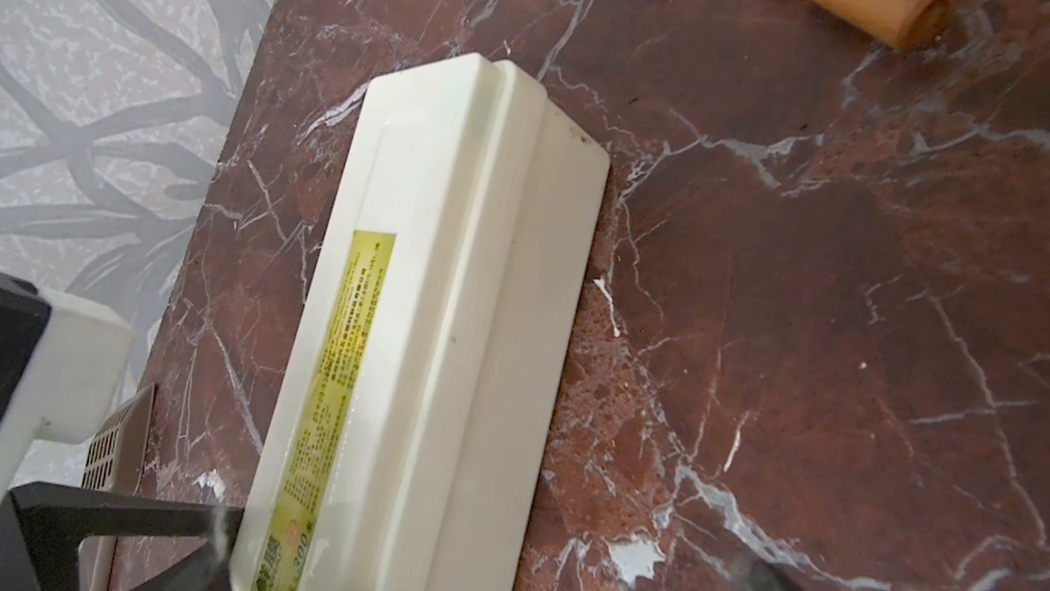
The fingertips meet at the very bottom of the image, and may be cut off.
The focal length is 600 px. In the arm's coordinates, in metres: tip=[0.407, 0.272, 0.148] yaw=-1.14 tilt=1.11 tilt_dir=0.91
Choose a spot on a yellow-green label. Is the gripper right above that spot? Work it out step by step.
Yellow-green label: at (314, 446)
Going straight down, the gripper lands at: (781, 575)
Gap right in the picture ≈ -0.124 m
Gap up in the picture ≈ 0.036 m
Picture right, in the arm's axes = (cos(yaw), sin(yaw)) = (cos(-1.14), sin(-1.14)) = (0.418, -0.909)
Picture up, in the arm's axes = (-sin(yaw), cos(yaw)) = (0.909, 0.418)
Move = gap right · picture right + gap up · picture up = -0.124 · (0.418, -0.909) + 0.036 · (0.909, 0.418) = (-0.019, 0.128) m
Target = tip + move = (0.407, 0.272) + (-0.019, 0.128) = (0.388, 0.400) m
Distance to move = √((-0.019)² + 0.128²) = 0.129 m
Lined up (within 0.02 m)? 0.129 ≥ 0.02, so no
